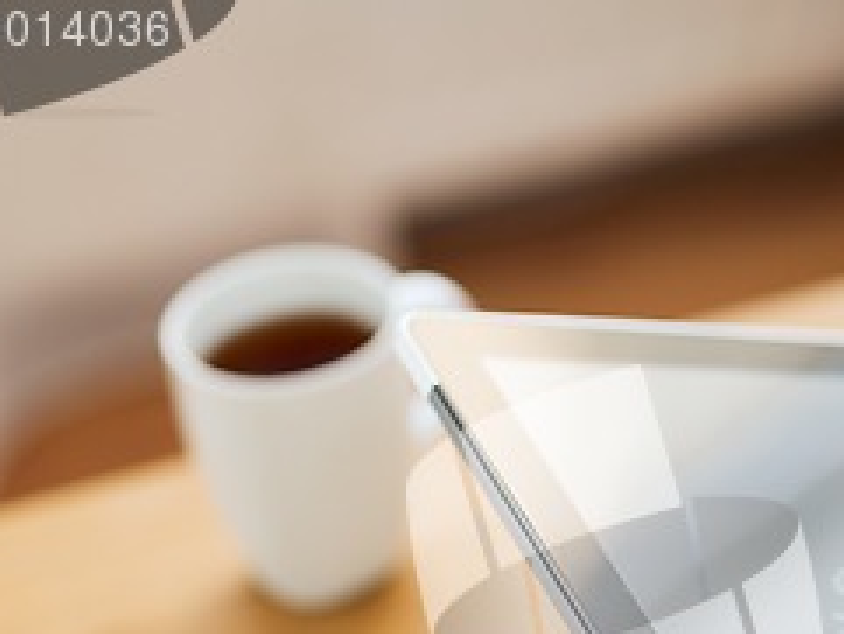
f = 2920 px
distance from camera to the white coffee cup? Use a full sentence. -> The z-distance from the camera to the white coffee cup is 858 mm.
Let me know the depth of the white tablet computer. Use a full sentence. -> The camera sees the white tablet computer at a depth of 821 mm.
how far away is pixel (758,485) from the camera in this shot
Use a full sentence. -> The depth at pixel (758,485) is 826 mm.
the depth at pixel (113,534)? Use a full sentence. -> From the viewpoint of this photo, pixel (113,534) is 942 mm away.
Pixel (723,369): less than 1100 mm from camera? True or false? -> True.
